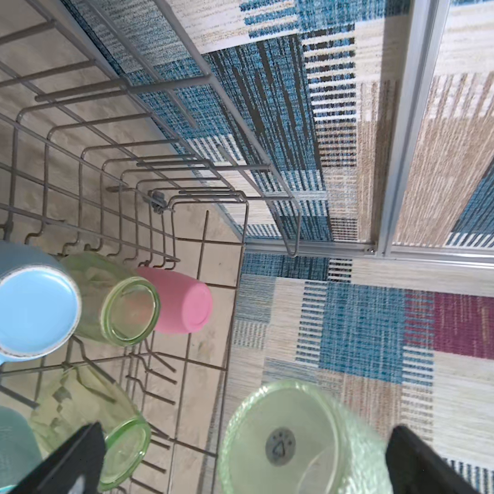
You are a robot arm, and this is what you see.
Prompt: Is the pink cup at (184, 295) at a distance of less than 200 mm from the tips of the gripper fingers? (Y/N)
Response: N

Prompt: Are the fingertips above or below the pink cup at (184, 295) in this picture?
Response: below

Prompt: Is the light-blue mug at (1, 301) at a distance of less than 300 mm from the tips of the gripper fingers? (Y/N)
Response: Y

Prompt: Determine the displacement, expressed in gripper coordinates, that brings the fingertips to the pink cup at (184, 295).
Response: left: 67 mm, down: 103 mm and forward: 248 mm

